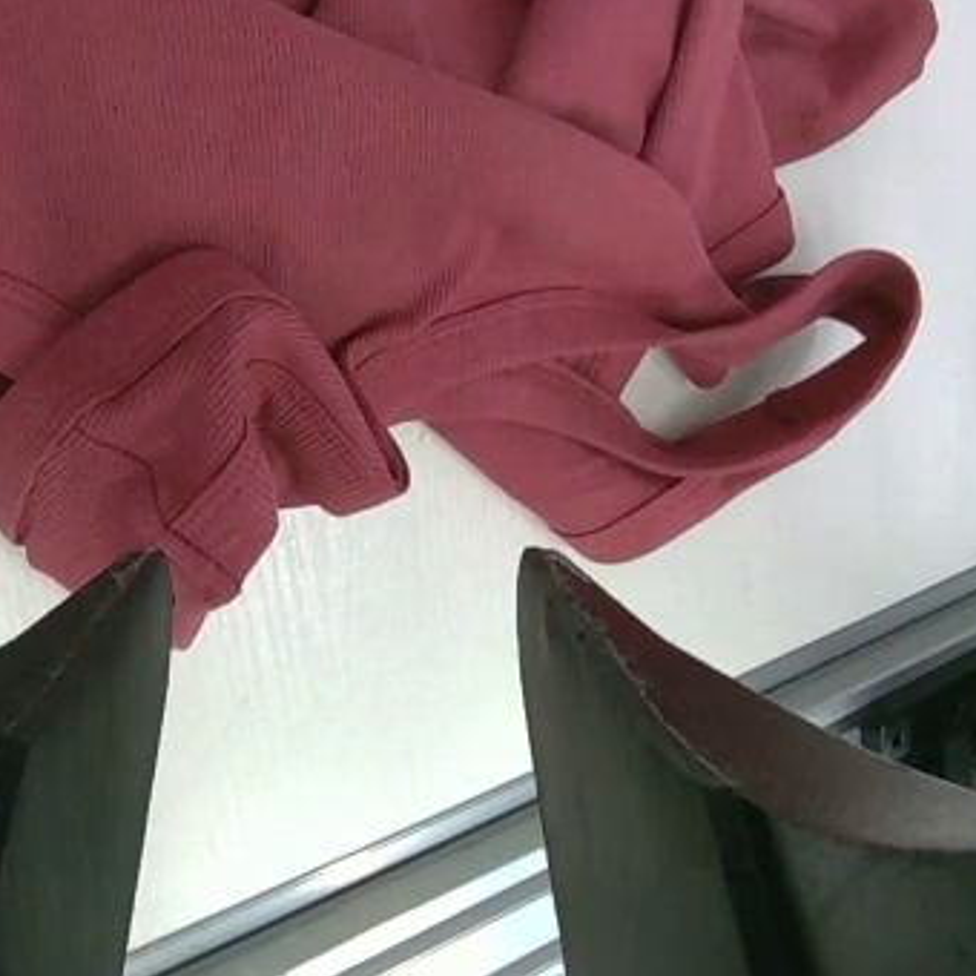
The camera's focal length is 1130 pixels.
lateral correction for the fabric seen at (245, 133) - Left.
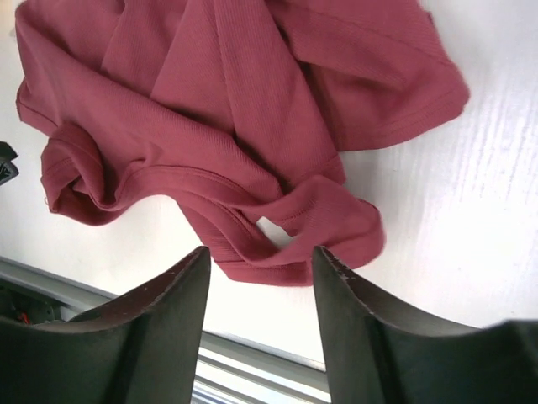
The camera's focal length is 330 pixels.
lateral correction for the fabric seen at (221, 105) - Left.
